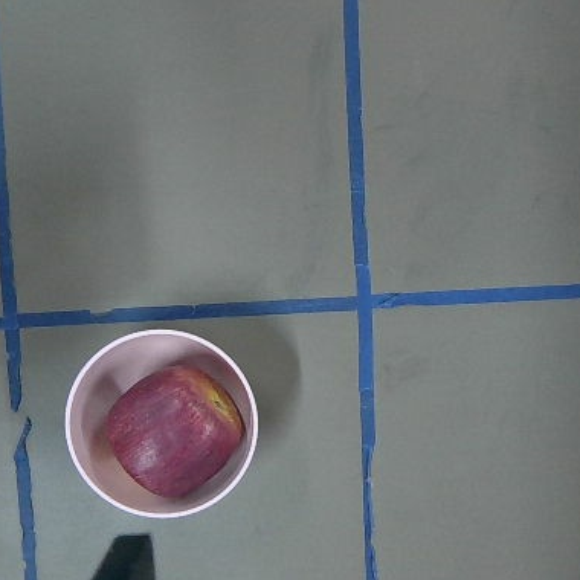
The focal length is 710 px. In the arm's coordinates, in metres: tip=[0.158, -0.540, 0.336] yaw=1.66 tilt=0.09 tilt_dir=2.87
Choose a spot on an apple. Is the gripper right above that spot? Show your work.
Apple: at (173, 431)
Spot straight below the gripper: (319, 364)
Error right in the picture: about -0.095 m
Error up in the picture: about -0.035 m
Picture right, in the arm's axes = (cos(yaw), sin(yaw)) = (cos(1.66), sin(1.66)) = (-0.089, 0.996)
Picture up, in the arm's axes = (-sin(yaw), cos(yaw)) = (-0.996, -0.089)
Move = error right * picture right + error up * picture up = -0.095 * (-0.089, 0.996) + (-0.035) * (-0.996, -0.089) = (0.043, -0.092) m
New position = tip + move = (0.158, -0.540) + (0.043, -0.092) = (0.201, -0.632) m
Distance to move = sqrt(0.043^2 + (-0.092)^2) = 0.102 m
Lined up (within 0.02 m)? 0.102 >= 0.02, so no
